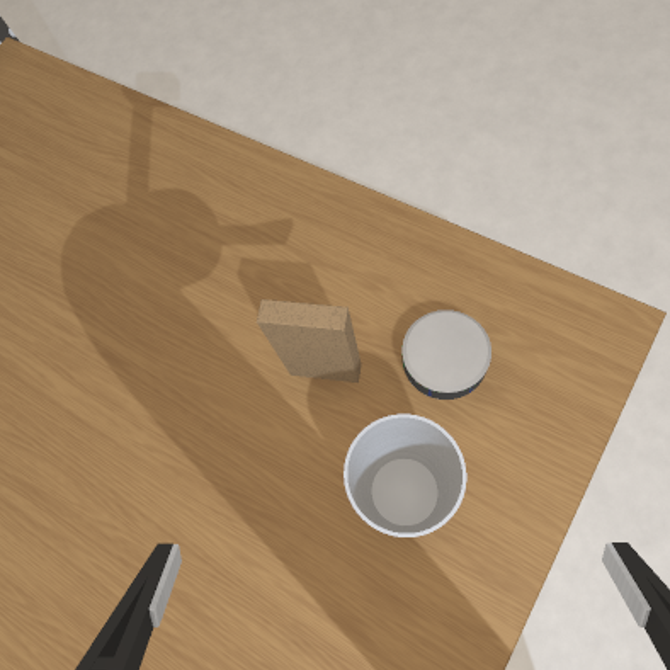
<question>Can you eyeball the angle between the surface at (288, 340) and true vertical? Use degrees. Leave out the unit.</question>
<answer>0</answer>
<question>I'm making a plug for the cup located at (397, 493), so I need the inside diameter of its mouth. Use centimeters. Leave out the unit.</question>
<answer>8.3</answer>
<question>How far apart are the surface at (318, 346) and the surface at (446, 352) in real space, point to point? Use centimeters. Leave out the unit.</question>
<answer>13.2</answer>
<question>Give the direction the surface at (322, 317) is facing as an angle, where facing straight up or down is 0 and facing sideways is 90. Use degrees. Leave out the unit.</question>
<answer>0</answer>
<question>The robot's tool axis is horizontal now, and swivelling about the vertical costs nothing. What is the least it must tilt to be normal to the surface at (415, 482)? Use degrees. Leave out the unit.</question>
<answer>90</answer>
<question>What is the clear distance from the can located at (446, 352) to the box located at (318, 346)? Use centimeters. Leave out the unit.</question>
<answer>4.2</answer>
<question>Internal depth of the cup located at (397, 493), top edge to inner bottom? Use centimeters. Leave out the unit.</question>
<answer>12.5</answer>
